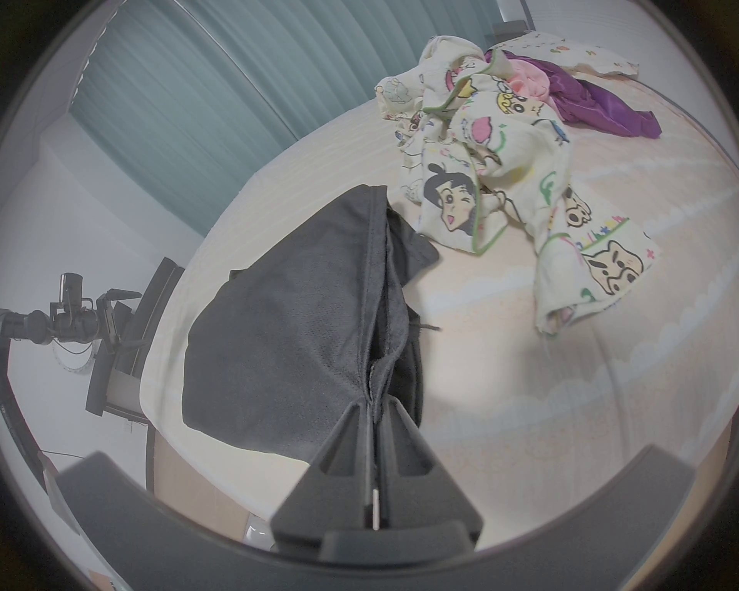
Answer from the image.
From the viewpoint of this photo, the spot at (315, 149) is 551 mm away.
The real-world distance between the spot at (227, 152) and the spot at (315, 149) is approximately 1366 mm.
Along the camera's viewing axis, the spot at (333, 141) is 499 mm out.
